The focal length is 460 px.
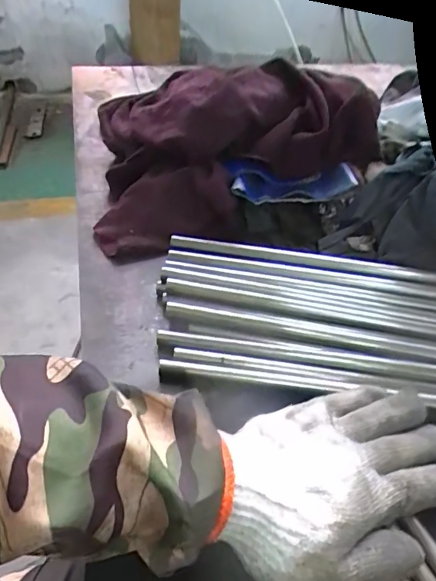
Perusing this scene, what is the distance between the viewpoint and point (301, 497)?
25.8 cm

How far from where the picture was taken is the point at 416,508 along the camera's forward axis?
29.2 cm

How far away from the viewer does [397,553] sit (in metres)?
0.264

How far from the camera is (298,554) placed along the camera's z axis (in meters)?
0.243

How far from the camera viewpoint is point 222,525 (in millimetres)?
237

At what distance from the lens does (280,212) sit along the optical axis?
49.8 cm

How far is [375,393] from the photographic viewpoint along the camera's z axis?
1.150ft

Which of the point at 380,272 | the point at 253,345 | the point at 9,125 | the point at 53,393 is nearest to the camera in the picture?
the point at 53,393

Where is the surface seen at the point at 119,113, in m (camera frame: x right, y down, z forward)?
(-0.131, -0.236, 0.610)

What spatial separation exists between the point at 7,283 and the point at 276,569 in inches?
52.66

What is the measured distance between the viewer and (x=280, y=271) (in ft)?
1.478

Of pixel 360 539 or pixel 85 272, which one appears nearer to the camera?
pixel 360 539

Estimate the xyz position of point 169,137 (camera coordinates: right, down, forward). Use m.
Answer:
(-0.054, -0.171, 0.512)

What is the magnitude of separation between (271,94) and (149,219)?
200mm

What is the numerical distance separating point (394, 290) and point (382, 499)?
21.4 cm

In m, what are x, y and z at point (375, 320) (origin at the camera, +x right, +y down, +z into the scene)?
(0.142, 0.028, 0.413)

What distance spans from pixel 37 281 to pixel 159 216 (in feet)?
3.392

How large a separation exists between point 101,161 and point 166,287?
0.268 m

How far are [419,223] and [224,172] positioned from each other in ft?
0.670

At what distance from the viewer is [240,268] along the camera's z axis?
45.2 centimetres

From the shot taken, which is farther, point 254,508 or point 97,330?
point 97,330

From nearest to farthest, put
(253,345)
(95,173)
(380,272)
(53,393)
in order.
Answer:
(53,393), (253,345), (380,272), (95,173)

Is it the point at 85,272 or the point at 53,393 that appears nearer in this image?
the point at 53,393
